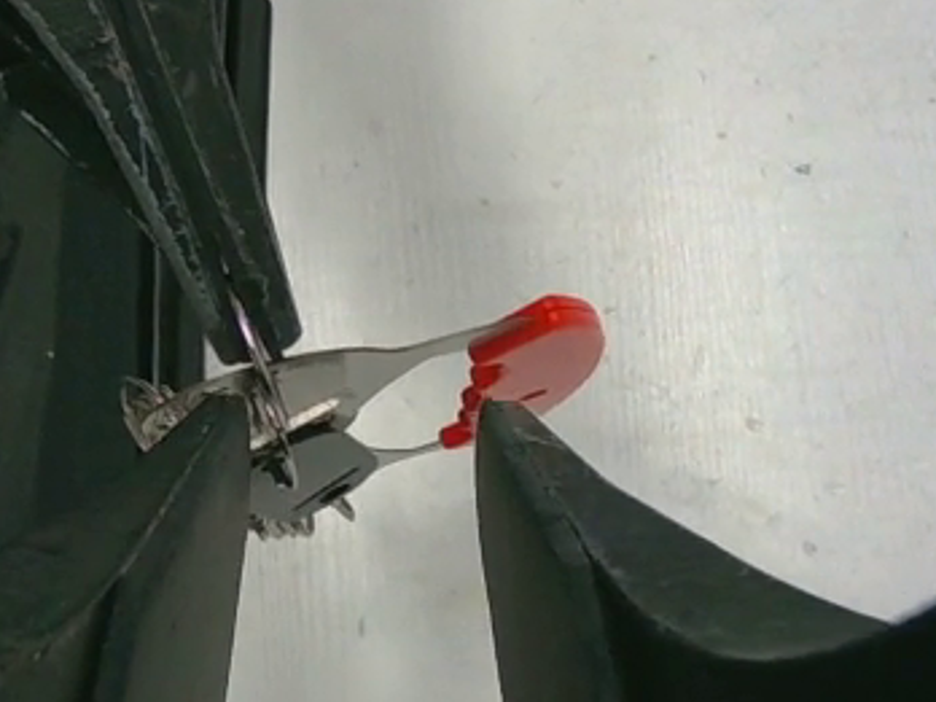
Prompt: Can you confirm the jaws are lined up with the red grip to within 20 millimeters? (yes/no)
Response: No.

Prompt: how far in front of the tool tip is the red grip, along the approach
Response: 30 millimeters along the approach axis.

